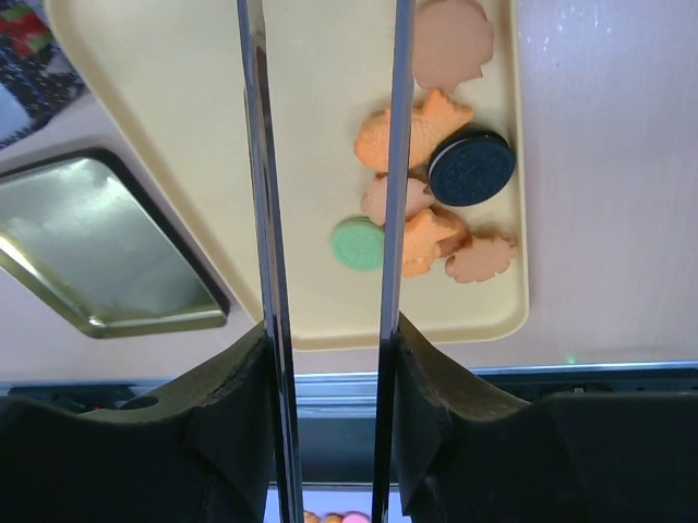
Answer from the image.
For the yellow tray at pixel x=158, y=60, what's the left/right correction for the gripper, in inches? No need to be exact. 4 in left
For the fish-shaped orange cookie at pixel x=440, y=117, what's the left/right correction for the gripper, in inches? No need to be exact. 2 in right
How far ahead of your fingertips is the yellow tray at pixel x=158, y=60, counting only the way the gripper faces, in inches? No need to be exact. 6 in
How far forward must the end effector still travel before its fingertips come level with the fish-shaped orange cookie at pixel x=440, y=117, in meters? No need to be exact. 0.12 m
